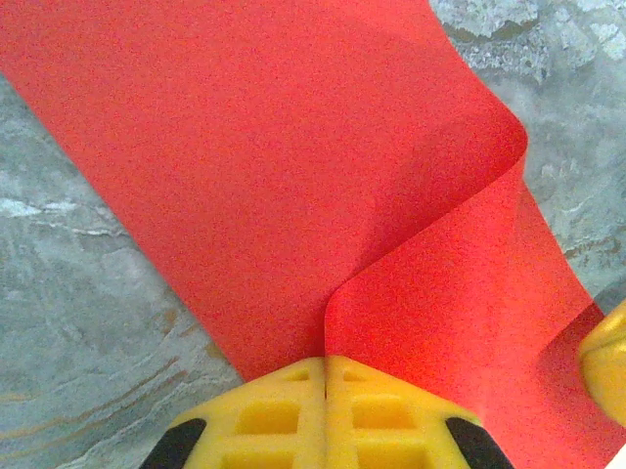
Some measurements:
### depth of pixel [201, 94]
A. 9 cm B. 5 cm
A

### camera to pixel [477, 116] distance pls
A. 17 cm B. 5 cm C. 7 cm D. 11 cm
D

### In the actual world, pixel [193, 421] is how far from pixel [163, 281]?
3 cm

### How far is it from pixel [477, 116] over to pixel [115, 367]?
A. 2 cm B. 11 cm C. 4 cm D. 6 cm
B

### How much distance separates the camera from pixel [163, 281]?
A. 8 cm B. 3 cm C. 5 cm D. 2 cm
A

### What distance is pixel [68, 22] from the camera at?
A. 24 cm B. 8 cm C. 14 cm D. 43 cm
B

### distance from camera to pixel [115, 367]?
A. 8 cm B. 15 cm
A

